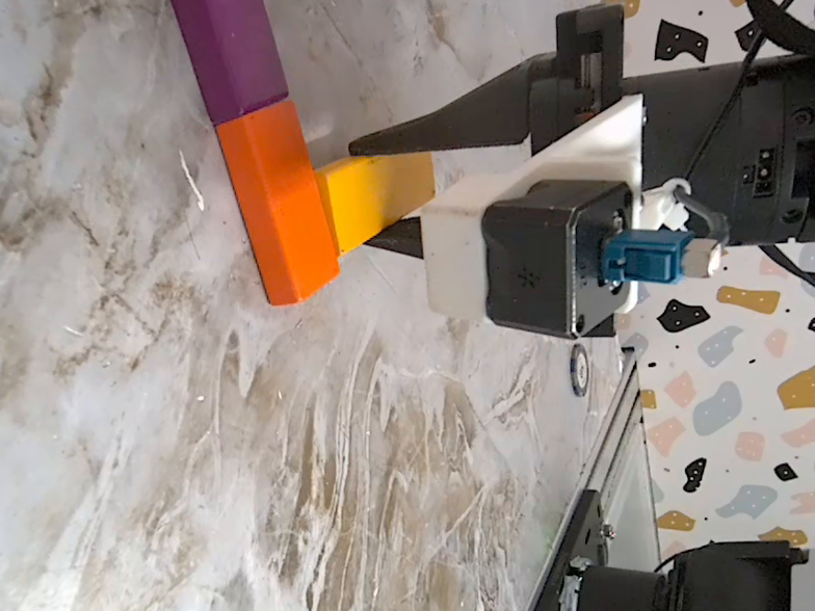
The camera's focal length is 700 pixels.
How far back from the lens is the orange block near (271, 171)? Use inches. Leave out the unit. 9.2
